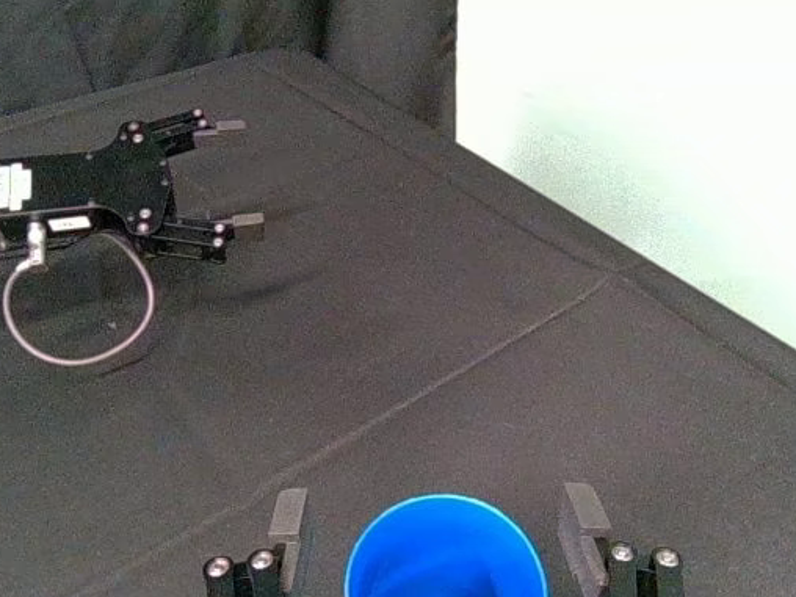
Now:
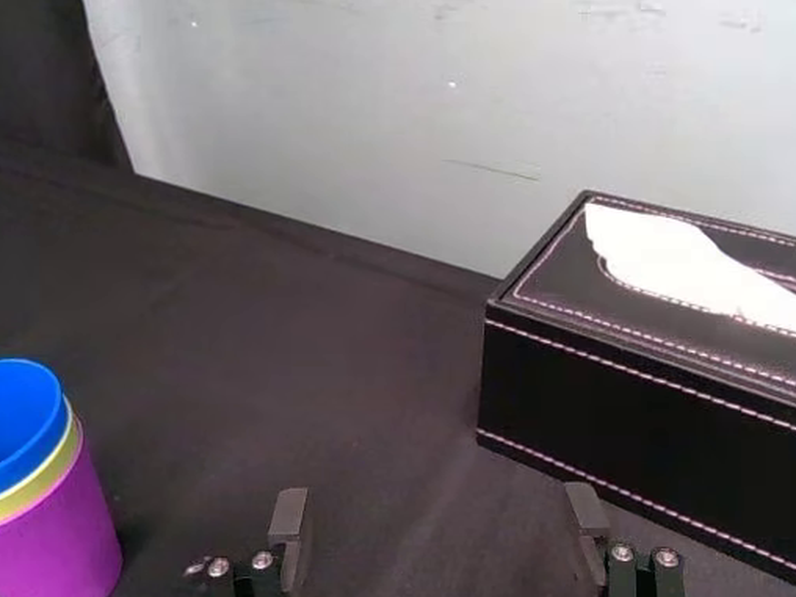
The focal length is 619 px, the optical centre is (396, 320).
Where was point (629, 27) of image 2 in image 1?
out of view
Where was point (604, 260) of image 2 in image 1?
out of view
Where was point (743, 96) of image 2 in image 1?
out of view
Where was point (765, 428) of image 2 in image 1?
out of view
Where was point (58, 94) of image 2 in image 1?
[407, 42]
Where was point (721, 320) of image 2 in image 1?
out of view
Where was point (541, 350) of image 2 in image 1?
out of view
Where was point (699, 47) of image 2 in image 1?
out of view
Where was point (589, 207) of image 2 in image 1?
out of view
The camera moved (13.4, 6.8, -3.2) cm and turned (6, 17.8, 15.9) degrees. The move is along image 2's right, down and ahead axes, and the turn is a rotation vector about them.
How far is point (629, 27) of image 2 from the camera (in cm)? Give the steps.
Same point in image 1: out of view, so can't triangulate
Depth by eye ≈ 54.4 cm
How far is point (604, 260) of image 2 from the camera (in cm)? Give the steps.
Same point in image 1: out of view, so can't triangulate
Depth by eye ≈ 28.8 cm
